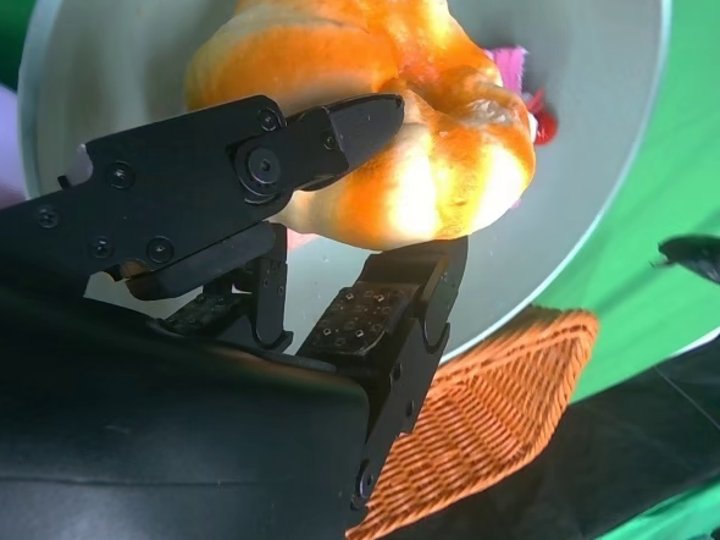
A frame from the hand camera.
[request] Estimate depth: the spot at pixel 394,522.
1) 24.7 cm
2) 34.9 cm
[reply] 2
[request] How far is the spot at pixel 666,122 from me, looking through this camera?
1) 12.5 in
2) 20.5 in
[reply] 1
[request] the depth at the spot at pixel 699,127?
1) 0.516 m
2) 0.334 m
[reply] 2
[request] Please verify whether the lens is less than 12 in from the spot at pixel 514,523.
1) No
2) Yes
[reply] 1
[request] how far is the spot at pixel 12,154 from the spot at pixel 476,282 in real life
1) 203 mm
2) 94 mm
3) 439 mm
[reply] 1
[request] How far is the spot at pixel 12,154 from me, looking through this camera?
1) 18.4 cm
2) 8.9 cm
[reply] 1
